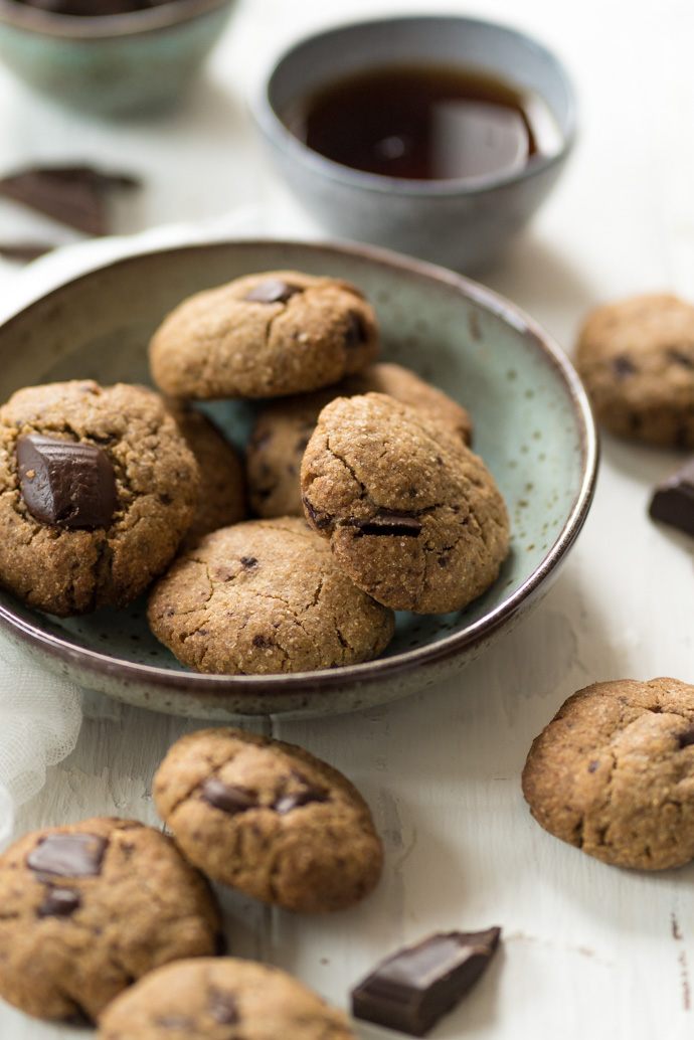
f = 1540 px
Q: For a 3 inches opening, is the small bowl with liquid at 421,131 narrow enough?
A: No.
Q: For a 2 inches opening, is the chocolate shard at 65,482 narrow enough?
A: Yes.
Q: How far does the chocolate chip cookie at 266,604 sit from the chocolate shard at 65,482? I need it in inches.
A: Straight line: 2.1 inches.
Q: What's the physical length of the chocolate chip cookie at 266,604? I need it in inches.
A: 2.2 inches end to end.
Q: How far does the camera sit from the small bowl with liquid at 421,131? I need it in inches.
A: It's 19.3 inches away.
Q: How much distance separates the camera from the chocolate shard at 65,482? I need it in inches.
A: Roughly 13.7 inches.
